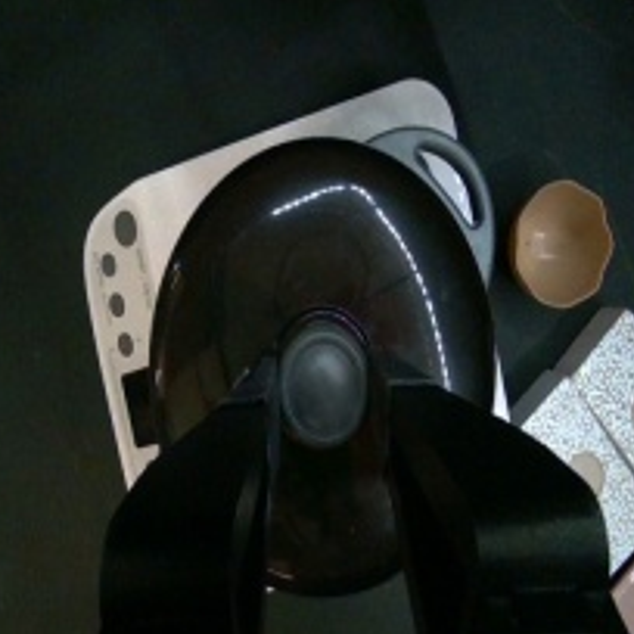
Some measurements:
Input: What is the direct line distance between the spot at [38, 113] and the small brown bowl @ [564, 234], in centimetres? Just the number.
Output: 27.2
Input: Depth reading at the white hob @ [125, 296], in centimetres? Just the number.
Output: 23.3
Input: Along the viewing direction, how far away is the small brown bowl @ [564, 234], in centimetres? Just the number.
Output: 24.3
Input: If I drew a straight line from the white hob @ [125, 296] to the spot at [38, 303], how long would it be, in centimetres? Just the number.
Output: 5.6
